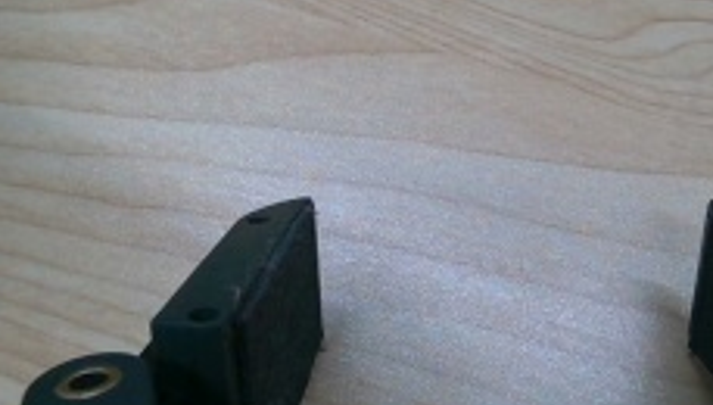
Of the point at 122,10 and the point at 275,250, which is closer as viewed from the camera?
the point at 275,250

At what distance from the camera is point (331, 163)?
0.127 meters

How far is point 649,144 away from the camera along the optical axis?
0.401 feet

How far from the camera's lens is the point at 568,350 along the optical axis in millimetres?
104

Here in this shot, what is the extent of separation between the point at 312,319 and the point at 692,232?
2.65 inches

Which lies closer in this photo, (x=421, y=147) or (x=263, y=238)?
(x=263, y=238)

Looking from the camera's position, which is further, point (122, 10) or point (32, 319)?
point (122, 10)

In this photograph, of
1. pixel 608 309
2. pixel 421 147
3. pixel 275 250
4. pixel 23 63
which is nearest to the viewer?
pixel 275 250

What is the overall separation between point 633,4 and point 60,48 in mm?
120

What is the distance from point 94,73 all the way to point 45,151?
0.063 feet

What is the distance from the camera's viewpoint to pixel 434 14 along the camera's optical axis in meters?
0.144

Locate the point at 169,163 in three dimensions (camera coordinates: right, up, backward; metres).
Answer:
(-0.034, 0.007, -0.131)

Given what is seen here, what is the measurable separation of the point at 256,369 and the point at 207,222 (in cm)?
5.6

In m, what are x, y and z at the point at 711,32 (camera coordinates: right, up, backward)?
(0.075, 0.036, -0.134)

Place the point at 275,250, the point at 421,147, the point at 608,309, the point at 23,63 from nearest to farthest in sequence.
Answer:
1. the point at 275,250
2. the point at 608,309
3. the point at 421,147
4. the point at 23,63

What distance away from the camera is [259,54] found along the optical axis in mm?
143

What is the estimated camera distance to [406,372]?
0.106m

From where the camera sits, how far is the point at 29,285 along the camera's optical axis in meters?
0.122

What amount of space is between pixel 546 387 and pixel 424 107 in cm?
5.8

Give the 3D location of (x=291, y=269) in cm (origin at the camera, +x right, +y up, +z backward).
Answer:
(-0.8, -0.8, -8.4)

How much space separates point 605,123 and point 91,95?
3.95 inches

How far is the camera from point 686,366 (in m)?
0.101

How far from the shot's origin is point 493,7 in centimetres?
14.4
